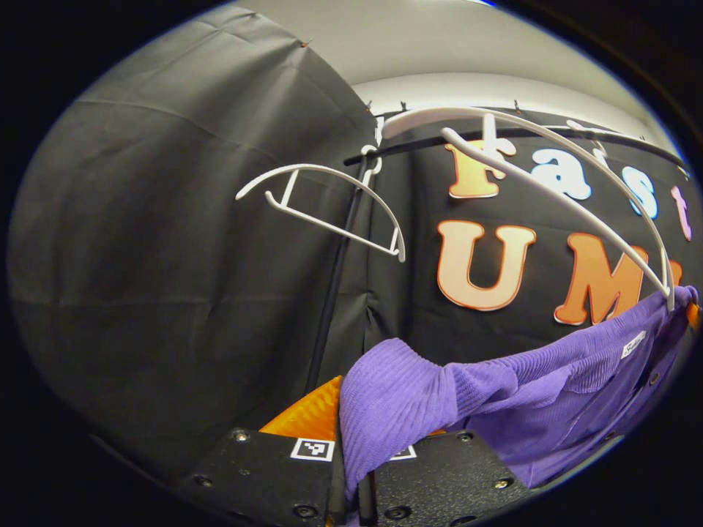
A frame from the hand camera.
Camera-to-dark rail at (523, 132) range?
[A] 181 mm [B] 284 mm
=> [A]
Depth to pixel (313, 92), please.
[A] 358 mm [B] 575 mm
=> [B]
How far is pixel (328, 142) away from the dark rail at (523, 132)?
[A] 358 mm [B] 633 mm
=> [B]
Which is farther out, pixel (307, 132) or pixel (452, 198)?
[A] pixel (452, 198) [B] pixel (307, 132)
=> [A]
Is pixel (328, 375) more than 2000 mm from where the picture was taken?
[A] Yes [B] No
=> [B]
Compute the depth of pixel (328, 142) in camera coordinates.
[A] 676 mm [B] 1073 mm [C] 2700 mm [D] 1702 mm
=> [A]
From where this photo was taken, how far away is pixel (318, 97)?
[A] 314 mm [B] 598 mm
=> [B]
